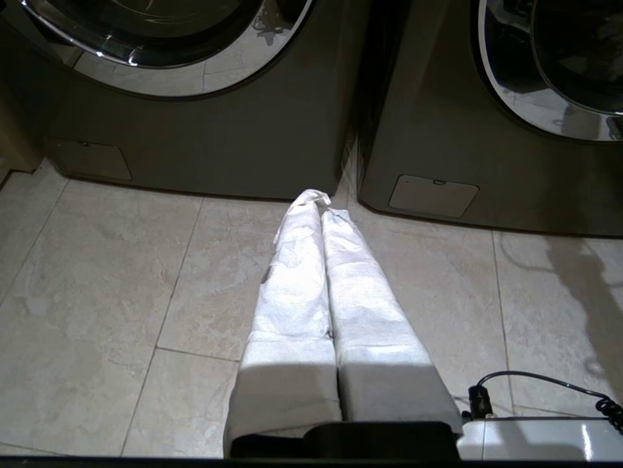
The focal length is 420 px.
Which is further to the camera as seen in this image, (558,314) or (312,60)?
(558,314)

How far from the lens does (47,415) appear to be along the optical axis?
717mm

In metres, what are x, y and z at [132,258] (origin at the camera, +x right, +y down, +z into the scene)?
(-0.397, 0.054, 0.901)

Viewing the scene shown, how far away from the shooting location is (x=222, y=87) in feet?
2.352

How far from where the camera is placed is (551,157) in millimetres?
797

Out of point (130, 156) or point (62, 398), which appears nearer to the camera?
point (62, 398)

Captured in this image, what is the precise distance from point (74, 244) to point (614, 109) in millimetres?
1055

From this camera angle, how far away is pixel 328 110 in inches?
30.44

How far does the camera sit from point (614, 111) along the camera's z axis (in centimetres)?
69.7

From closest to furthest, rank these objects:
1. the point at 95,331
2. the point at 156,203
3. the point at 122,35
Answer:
the point at 122,35 < the point at 95,331 < the point at 156,203

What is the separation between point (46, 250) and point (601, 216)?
3.972 ft

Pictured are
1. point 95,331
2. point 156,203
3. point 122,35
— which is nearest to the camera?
point 122,35

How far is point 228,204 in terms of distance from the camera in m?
1.003

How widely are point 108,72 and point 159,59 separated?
0.096 meters

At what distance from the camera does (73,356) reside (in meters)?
0.777

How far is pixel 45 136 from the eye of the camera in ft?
2.827

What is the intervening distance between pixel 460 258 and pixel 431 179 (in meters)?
0.206

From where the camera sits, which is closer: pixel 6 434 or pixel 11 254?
pixel 6 434

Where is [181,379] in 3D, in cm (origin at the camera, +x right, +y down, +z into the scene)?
(-24.7, 27.6, 77.3)

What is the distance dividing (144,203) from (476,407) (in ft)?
2.712

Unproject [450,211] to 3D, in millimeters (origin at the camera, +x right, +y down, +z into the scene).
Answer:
(306, -50, 960)

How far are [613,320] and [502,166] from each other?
1.342 ft

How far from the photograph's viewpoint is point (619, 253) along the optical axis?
0.998 m
